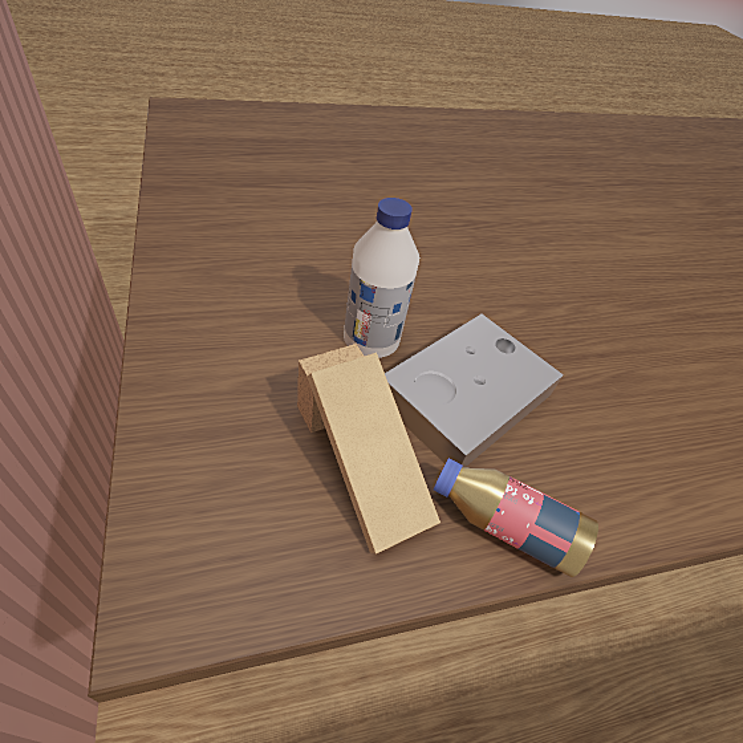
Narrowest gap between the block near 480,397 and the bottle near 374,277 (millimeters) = 34
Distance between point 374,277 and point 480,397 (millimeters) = 151
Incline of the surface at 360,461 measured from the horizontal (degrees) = 29
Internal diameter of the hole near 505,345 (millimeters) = 22
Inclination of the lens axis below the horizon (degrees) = 49
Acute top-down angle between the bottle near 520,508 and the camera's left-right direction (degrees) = 28
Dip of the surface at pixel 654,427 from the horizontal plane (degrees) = 0
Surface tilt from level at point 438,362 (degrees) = 0
